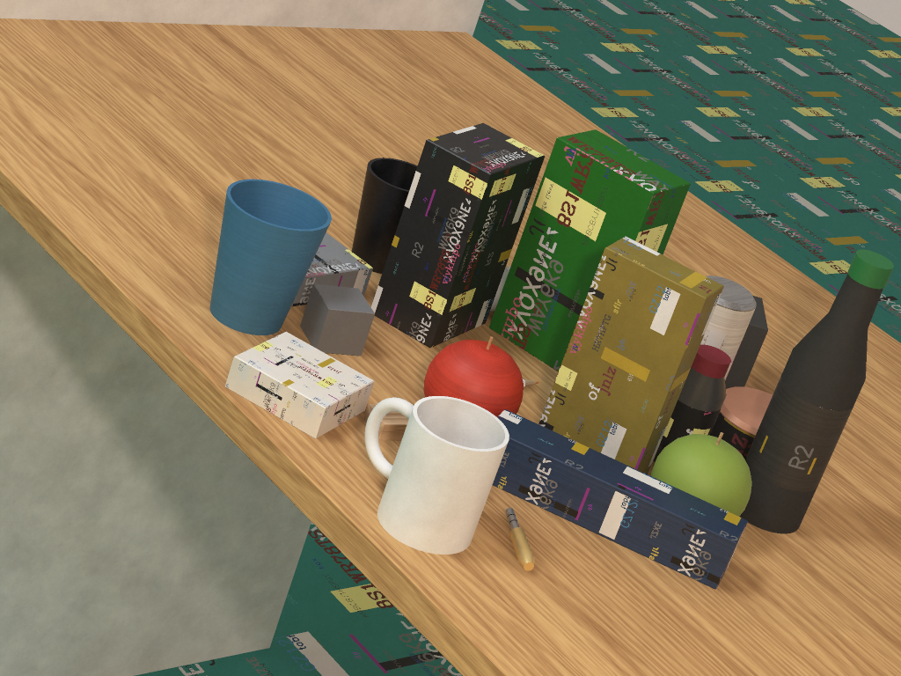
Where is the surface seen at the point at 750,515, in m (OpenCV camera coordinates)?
(0.235, 0.139, 1.711)

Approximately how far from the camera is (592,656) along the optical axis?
1477 mm

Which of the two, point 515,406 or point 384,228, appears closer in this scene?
point 515,406

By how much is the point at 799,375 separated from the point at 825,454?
7.1cm

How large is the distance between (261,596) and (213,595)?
0.086m

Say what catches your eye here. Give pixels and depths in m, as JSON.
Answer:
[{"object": "block", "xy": [337, 319], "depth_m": 1.732}, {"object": "cup", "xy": [264, 253], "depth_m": 1.692}]

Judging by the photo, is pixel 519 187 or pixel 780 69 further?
pixel 780 69

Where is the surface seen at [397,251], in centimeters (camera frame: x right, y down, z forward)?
(-4.4, -7.2, 180.4)

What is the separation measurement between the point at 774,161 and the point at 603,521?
391.6cm

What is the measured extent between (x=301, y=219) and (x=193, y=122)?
36.4 centimetres

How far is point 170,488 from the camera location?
8.788 feet

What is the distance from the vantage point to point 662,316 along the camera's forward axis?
5.384ft

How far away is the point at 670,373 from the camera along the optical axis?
165.1 cm

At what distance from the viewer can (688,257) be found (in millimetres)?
2164

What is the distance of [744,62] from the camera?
20.009ft

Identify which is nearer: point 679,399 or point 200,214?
point 679,399

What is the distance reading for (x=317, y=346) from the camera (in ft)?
5.703

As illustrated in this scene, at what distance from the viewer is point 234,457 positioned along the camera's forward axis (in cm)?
272.1
